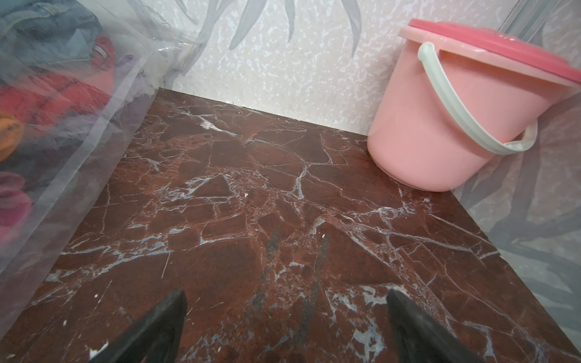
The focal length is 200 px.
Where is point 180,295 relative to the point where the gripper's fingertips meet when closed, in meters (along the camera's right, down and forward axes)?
(-0.047, -0.003, -0.003)

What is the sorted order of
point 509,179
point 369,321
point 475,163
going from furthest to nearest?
point 509,179 > point 475,163 > point 369,321

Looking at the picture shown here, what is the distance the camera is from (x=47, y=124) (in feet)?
0.688

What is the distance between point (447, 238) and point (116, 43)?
601 millimetres

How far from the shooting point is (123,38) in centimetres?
39.2

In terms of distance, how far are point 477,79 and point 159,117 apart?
427 millimetres

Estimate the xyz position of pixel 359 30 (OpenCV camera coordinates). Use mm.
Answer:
(139, -261, 374)

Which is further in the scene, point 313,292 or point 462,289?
point 462,289

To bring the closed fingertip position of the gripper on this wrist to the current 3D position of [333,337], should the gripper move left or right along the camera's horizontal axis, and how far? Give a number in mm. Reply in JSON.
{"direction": "right", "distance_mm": 39}

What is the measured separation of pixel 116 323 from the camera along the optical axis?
140 millimetres

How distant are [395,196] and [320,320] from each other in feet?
0.727

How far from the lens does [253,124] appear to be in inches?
15.11

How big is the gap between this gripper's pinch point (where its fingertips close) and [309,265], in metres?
0.113

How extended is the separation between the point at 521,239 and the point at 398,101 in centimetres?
25.4

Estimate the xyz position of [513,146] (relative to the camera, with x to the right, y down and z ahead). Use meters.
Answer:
(0.283, -0.041, 0.251)

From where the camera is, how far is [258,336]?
0.152 metres

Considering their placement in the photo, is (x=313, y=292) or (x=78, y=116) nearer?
(x=313, y=292)

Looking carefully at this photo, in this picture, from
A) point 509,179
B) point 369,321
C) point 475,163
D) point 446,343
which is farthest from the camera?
point 509,179

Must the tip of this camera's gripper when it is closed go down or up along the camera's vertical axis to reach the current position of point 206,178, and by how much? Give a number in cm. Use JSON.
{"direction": "up", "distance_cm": 5.6}

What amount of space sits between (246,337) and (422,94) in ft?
1.021

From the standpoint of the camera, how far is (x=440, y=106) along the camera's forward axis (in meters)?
0.246

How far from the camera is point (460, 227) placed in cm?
29.3

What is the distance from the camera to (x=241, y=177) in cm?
27.3

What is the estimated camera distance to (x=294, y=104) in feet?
1.499

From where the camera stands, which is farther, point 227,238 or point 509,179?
point 509,179

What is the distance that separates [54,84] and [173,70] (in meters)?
0.228

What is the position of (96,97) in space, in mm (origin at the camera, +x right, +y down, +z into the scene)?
(-245, -104, 266)
